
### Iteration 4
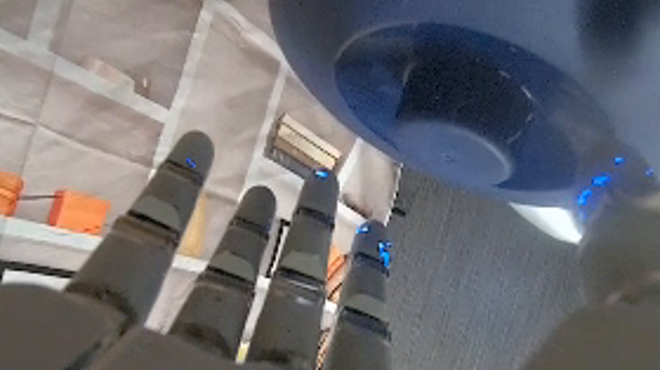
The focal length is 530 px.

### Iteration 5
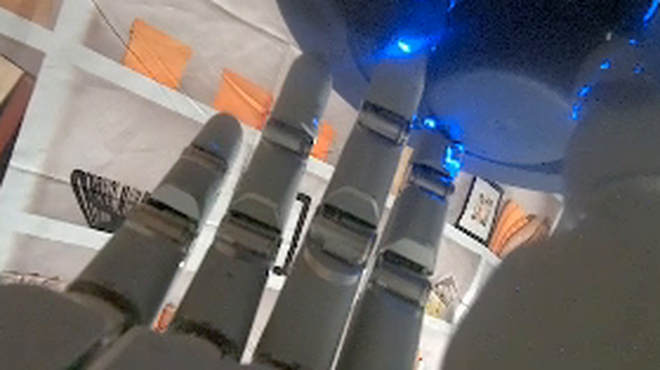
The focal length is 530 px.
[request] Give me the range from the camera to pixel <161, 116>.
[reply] 50.5 centimetres from the camera.
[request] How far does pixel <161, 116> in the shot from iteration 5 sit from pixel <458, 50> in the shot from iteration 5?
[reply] Somewhere around 42.1 centimetres.
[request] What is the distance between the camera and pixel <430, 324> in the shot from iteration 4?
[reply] I'd estimate 189.2 centimetres.
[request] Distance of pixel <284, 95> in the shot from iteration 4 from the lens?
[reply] That's 81.7 centimetres.
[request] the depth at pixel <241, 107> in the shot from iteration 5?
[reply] Close to 55.5 centimetres.
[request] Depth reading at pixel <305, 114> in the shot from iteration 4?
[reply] Estimated at 86.2 centimetres.
